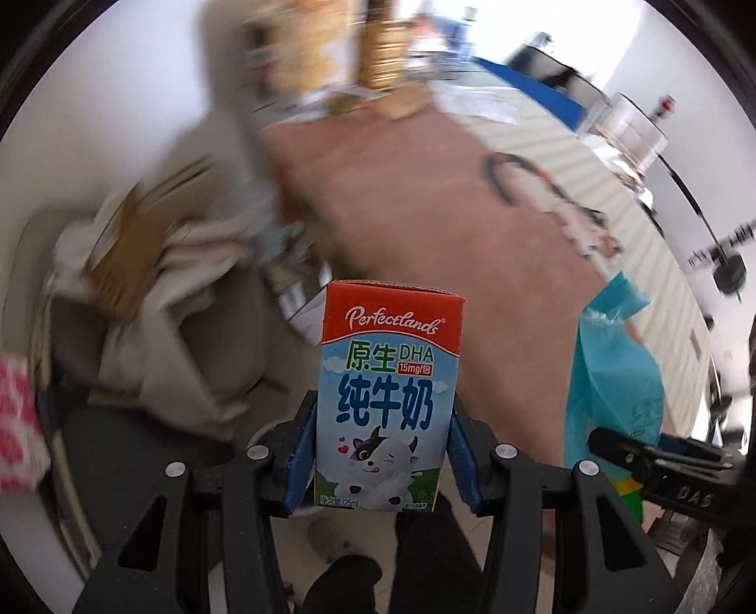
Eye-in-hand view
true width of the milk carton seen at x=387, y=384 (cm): 5
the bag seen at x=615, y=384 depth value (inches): 5
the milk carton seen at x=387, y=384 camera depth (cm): 10
